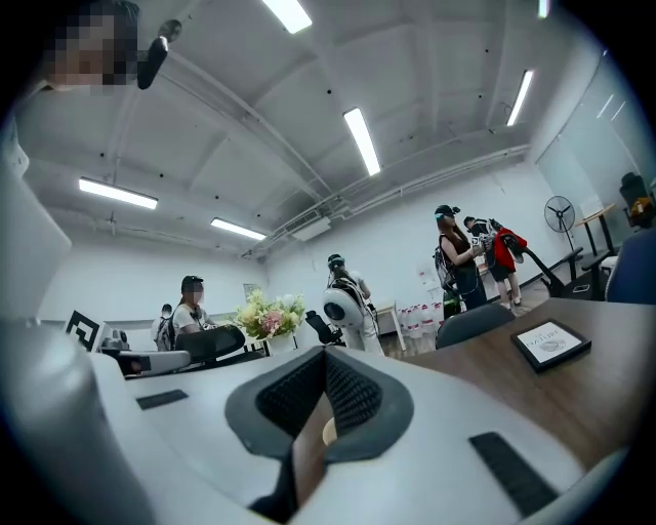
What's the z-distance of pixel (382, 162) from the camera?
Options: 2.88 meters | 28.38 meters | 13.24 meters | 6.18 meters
2.88 meters
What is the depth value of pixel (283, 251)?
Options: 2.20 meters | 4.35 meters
4.35 meters
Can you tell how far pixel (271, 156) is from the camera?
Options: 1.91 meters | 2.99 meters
1.91 meters
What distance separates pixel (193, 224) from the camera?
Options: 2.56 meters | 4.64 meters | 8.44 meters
2.56 meters
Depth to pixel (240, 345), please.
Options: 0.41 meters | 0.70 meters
0.70 meters
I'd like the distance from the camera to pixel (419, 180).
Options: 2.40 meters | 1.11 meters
2.40 meters
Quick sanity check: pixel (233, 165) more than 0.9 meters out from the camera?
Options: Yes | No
Yes
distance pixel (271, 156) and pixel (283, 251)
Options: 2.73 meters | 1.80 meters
2.73 meters
